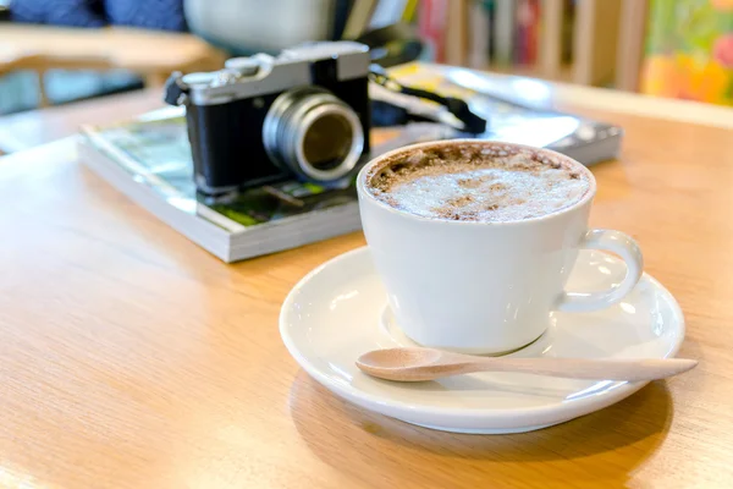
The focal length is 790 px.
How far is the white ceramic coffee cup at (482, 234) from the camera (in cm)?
41.9
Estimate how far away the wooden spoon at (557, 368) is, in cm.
39.0
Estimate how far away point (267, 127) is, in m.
0.696
